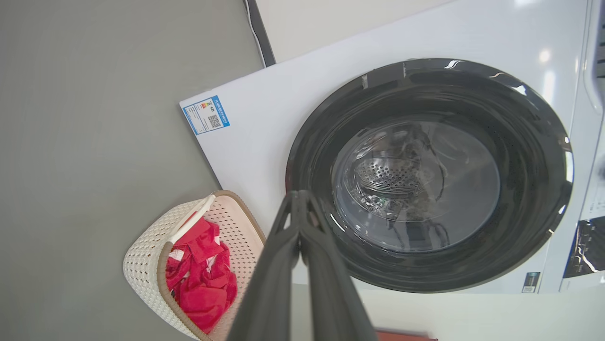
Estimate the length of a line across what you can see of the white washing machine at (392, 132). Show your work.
Real span: about 55.1 cm
Edges: (392, 23), (392, 289)
Apparent span = 289 - 23 = 266 px
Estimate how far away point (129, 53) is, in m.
0.48
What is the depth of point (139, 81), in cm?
50.4
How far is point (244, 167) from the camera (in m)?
0.61
